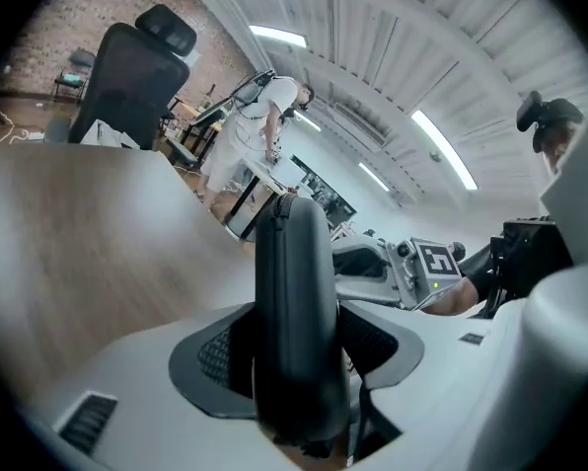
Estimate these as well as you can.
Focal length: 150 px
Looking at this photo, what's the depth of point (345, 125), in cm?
The depth is 303.1 cm.
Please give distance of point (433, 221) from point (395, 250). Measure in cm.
I get 408.5 cm.
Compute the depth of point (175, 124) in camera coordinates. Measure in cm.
Depth: 200.7 cm.
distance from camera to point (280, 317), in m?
Point (280, 317) sits about 0.084 m away.
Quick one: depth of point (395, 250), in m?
It's roughly 0.191 m from the lens.
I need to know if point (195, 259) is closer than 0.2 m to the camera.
No.
